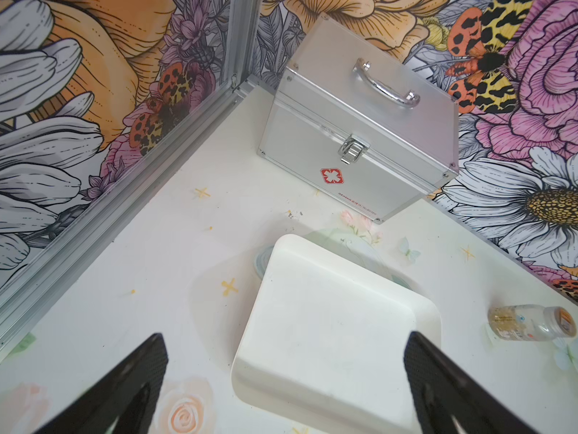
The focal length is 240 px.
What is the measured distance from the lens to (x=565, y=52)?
0.29 m

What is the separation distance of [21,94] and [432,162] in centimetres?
41.3

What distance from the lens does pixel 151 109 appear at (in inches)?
13.68

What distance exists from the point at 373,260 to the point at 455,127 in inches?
8.63

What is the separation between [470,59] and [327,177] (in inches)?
9.80

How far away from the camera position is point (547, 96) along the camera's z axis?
32.6cm

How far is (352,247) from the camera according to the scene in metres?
0.40

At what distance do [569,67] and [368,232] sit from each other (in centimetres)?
31.6

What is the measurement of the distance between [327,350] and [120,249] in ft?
0.94

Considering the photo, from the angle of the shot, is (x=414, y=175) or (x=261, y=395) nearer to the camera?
(x=261, y=395)

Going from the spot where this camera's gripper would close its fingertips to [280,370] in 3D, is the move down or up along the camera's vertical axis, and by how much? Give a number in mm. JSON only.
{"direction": "down", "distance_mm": 127}

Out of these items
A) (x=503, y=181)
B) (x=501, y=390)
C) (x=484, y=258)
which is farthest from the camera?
(x=484, y=258)

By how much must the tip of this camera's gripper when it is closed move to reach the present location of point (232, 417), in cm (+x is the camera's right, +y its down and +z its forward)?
(-6.2, 15.7, 17.5)

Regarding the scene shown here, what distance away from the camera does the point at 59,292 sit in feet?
0.89

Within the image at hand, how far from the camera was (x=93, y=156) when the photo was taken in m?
0.30

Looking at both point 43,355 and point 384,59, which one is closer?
point 43,355

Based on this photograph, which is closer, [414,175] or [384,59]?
[414,175]

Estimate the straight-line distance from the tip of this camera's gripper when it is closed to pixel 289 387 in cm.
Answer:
24.7

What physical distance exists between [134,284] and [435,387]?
12.30 inches

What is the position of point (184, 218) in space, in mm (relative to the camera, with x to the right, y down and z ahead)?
(-144, 1, 336)

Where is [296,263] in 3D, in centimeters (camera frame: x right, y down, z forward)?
(1.1, 6.3, 35.7)

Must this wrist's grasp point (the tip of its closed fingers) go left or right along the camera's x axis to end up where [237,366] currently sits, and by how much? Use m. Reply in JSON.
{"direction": "left", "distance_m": 0.060}

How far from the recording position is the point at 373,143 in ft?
1.03

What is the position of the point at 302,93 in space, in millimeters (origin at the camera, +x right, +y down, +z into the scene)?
(17, -142, 293)

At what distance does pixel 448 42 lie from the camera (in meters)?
0.33

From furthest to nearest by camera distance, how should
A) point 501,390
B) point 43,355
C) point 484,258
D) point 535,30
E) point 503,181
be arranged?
point 484,258 > point 503,181 > point 501,390 > point 535,30 > point 43,355

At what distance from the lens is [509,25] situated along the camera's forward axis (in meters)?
0.29
